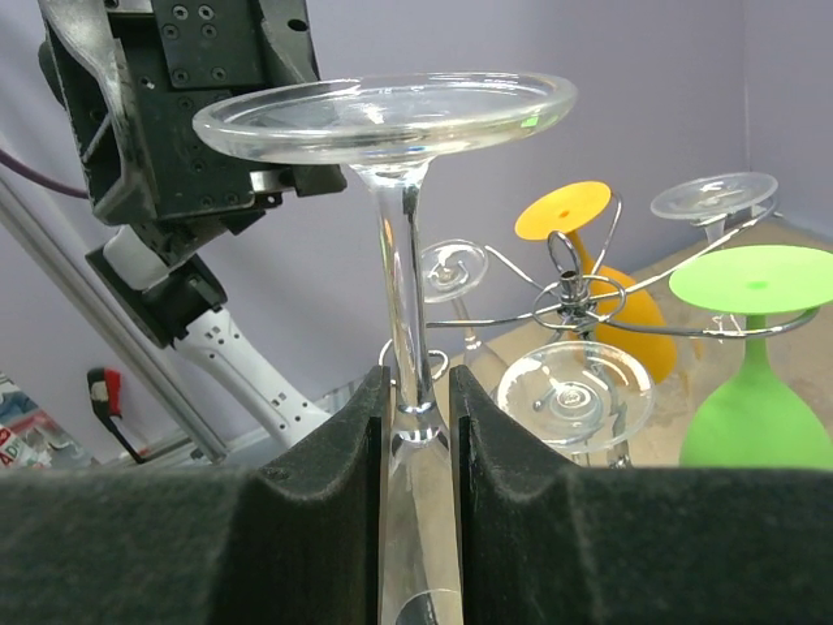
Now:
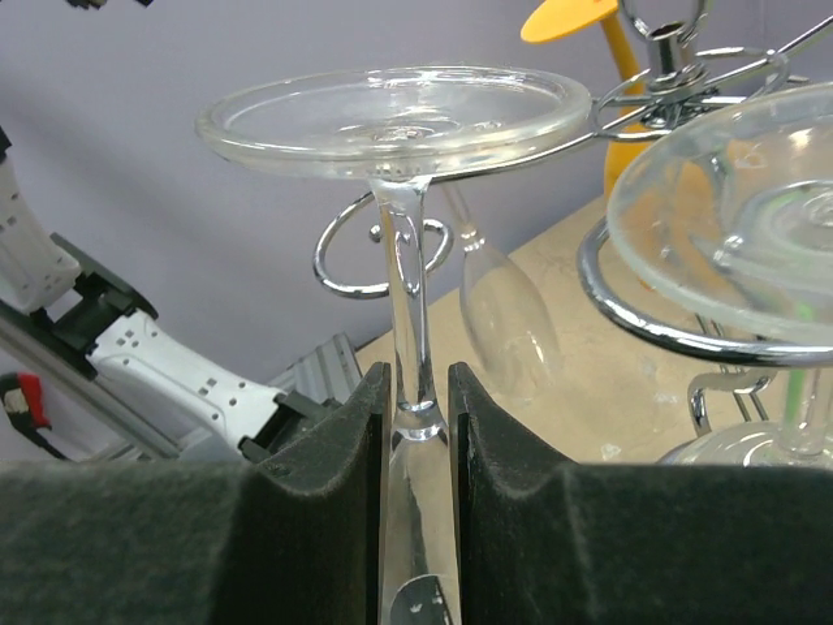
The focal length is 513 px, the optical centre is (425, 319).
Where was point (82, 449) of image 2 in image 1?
[141, 439]
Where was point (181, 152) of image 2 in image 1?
[271, 222]
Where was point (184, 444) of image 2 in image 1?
[231, 447]
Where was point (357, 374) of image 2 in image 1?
hidden
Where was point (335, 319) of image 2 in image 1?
[368, 362]
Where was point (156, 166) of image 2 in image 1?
[251, 229]
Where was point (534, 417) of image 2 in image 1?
hidden
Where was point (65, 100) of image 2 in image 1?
hidden
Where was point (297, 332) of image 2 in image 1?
[336, 368]
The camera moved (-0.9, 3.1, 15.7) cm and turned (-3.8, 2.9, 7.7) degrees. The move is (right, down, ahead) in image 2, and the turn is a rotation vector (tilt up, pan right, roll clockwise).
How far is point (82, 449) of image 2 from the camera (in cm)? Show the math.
In image 1: (141, 439)
Lens distortion: small
Corrected for the turn = (141, 439) rotated by (3.8, -2.9, -7.7) degrees = (128, 446)
Parallax in x = 128 - 82 = 46 px
Pixels from centre = 128 - 425 = -297 px
Depth = (focal length * move right - pixels from centre * move ahead) / parallax = (513 * (-0.9) - (-297) * 15.7) / 46 = (-461.7 - (-4662.9)) / 46 = 4201.2 / 46 = 91.3 cm
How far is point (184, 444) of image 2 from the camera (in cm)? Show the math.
In image 1: (231, 447)
Lens distortion: small
Corrected for the turn = (231, 447) rotated by (3.8, -2.9, -7.7) degrees = (221, 440)
Parallax in x = 221 - 184 = 37 px
Pixels from centre = 221 - 425 = -204 px
Depth = (focal length * move right - pixels from centre * move ahead) / parallax = (513 * (-0.9) - (-204) * 15.7) / 37 = (-461.7 - (-3202.8)) / 37 = 2741.1 / 37 = 74.1 cm
